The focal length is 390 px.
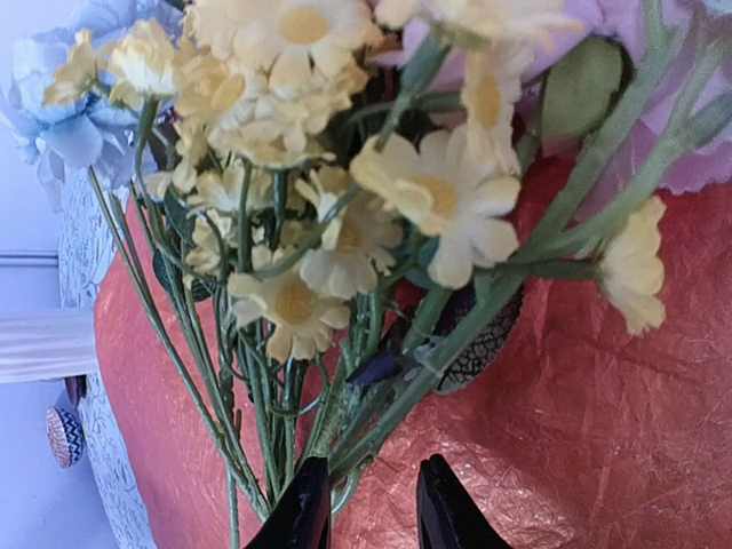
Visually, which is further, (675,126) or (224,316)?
(224,316)

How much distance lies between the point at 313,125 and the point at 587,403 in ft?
0.286

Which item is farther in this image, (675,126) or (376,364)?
(376,364)

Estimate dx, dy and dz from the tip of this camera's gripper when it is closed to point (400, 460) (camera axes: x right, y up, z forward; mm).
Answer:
(9, -9, 23)

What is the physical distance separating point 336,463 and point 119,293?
23.5 centimetres

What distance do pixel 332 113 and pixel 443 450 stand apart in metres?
0.096

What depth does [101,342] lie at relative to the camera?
0.276m

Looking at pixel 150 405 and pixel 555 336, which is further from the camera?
pixel 150 405

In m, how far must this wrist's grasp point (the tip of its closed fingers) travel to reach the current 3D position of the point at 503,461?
0.036

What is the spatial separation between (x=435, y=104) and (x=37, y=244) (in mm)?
869

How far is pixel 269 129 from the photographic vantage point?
0.199 ft

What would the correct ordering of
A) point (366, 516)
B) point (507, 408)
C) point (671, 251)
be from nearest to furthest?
point (671, 251) → point (507, 408) → point (366, 516)

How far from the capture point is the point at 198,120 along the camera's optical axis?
65 mm

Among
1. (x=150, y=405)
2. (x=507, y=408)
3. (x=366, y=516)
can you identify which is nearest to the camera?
(x=507, y=408)

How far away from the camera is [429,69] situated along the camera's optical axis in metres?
0.049

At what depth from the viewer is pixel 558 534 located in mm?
80

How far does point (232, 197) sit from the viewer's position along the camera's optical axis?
0.235ft

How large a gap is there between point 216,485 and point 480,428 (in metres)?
0.166

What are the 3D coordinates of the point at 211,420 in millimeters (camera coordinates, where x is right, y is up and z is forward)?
(-60, -57, 134)

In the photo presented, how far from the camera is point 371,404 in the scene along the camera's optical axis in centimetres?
8.7

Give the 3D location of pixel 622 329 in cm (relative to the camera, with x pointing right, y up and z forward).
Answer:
(6.1, -1.4, 7.9)

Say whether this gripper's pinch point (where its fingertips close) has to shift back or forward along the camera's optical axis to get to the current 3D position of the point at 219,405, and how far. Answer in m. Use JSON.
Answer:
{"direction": "forward", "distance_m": 0.041}

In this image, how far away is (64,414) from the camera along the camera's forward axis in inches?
19.92

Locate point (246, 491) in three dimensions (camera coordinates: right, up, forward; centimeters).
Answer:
(-4.7, -8.5, 13.1)

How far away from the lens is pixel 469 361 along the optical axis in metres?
0.081

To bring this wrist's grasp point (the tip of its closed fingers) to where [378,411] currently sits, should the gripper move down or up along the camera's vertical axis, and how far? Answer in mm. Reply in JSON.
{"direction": "up", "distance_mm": 20}

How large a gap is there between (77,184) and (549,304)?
660mm
